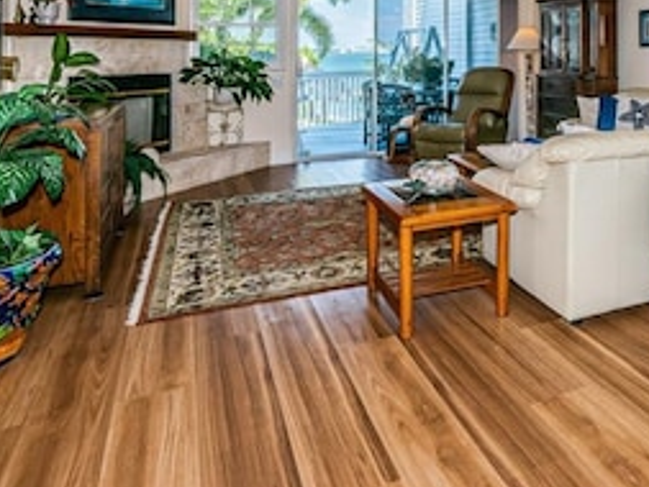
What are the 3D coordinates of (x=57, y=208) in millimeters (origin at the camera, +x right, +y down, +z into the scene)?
(-1197, -214, 3654)

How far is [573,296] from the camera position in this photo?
2.78 meters

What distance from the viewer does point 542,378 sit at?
7.92 ft

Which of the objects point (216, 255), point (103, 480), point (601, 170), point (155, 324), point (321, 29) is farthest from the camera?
point (321, 29)

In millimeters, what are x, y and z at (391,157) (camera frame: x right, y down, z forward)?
(745, -931, 7057)

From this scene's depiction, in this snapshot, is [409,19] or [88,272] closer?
[88,272]

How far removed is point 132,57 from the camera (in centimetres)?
606

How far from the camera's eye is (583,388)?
2.30 metres

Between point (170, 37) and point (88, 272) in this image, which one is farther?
point (170, 37)

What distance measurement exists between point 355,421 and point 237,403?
0.44 metres

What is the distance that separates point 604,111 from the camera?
5451mm

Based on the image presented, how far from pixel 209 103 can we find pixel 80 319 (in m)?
3.75

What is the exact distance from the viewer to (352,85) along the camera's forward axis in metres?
8.07

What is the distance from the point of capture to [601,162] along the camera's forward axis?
2645mm

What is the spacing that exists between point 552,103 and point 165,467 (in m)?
5.72

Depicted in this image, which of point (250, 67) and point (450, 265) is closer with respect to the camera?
point (450, 265)

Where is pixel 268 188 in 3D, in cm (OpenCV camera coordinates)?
(-42, -52, 609)

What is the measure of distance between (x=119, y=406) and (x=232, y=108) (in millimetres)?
4641

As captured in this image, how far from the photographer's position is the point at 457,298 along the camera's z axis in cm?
325

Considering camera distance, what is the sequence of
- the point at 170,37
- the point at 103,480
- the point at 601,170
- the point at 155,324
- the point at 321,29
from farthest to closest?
the point at 321,29 → the point at 170,37 → the point at 155,324 → the point at 601,170 → the point at 103,480

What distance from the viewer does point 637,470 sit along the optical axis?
1.84 meters

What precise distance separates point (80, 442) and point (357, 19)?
20.6 ft

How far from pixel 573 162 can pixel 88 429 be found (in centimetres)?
196
